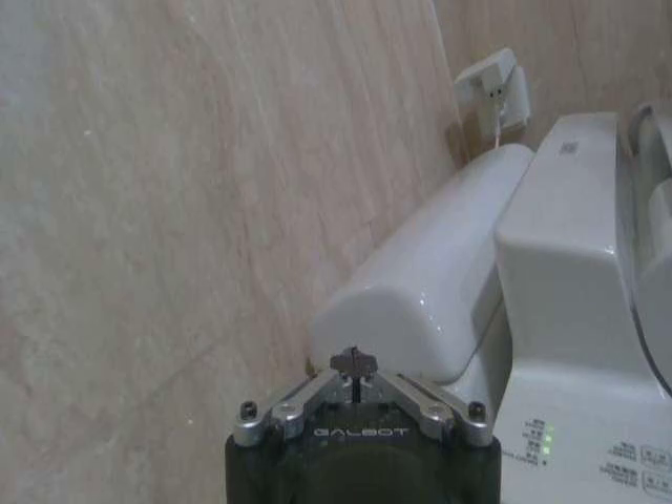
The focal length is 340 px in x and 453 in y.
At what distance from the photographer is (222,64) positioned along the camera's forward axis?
0.304 metres

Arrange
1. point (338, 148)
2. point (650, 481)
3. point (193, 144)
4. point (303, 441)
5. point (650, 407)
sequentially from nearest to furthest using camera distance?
1. point (303, 441)
2. point (650, 481)
3. point (650, 407)
4. point (193, 144)
5. point (338, 148)

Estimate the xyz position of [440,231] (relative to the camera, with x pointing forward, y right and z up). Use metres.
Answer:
(0.315, 0.093, 0.019)

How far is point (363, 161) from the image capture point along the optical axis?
446 mm

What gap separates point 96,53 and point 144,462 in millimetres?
208

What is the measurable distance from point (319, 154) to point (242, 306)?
6.47 inches

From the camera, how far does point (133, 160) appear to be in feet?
0.786

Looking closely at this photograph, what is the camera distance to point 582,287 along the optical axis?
0.664 ft

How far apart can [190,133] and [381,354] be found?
20.3 cm

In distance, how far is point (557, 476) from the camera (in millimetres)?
173

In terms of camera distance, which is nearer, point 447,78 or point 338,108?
point 338,108

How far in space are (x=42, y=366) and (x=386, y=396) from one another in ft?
0.625

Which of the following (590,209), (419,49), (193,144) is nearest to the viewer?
(590,209)

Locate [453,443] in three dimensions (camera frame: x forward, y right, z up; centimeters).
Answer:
(11.9, 3.9, -4.8)

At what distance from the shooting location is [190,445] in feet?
0.784

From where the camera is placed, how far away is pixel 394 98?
1.736 ft

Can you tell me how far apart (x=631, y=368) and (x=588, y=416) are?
3.4cm

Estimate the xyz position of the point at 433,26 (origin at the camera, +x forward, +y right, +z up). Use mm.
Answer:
(699, 192, 360)

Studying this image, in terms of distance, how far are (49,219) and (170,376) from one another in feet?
0.335

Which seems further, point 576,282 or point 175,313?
point 175,313

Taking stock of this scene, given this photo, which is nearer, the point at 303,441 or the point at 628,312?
the point at 303,441

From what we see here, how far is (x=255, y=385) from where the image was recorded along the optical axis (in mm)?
283

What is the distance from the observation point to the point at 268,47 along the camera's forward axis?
1.141 ft
